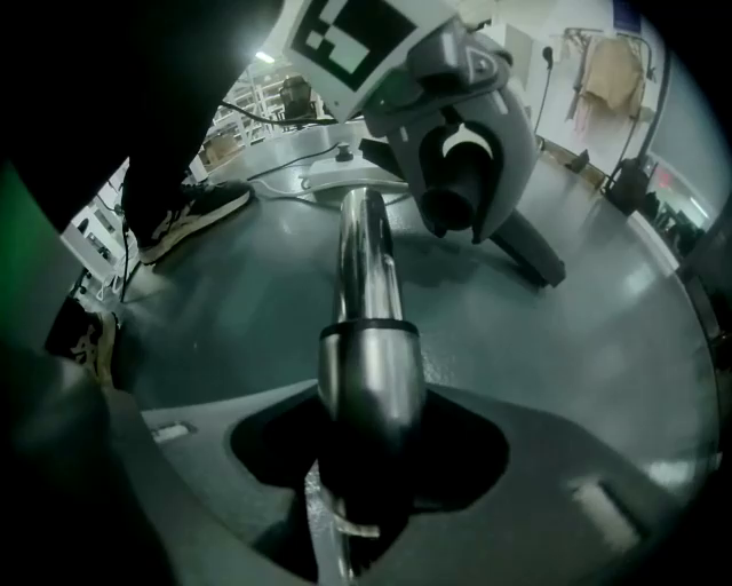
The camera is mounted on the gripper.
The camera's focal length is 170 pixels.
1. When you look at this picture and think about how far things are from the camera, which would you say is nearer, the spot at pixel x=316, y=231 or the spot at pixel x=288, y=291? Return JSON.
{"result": "spot at pixel x=288, y=291"}
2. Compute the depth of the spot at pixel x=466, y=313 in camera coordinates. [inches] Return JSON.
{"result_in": 5.4}
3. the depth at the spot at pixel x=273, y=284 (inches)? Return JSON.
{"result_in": 6.5}
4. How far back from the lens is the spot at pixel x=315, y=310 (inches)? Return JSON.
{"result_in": 5.7}
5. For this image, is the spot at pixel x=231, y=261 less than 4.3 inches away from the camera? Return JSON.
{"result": false}
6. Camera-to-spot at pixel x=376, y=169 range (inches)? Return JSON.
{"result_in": 10.4}
